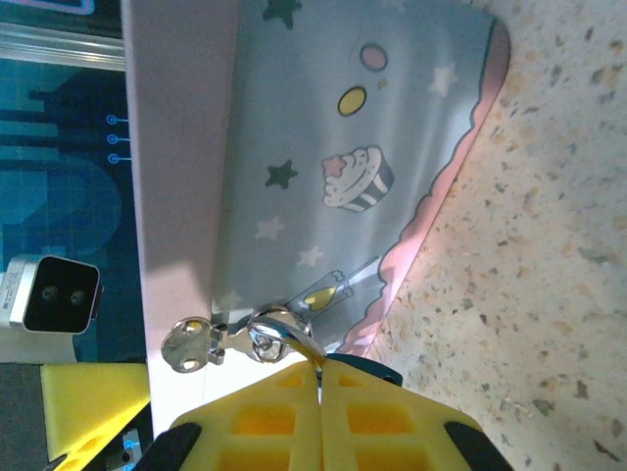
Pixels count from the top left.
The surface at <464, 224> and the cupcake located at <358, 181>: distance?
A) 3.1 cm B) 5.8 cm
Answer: A
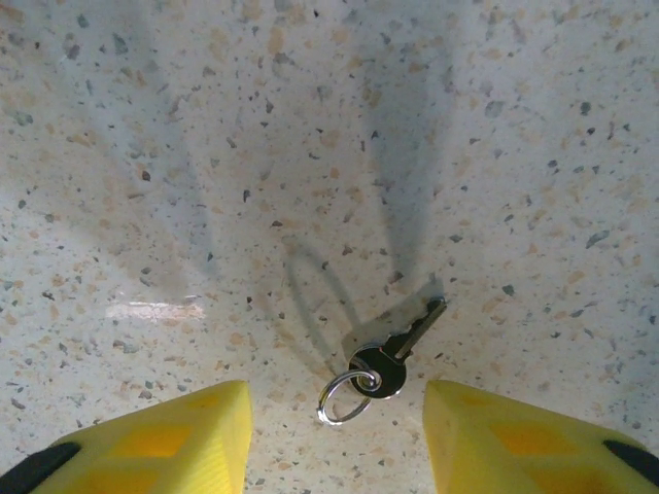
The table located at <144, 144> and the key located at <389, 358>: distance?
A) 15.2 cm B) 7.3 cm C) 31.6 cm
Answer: B
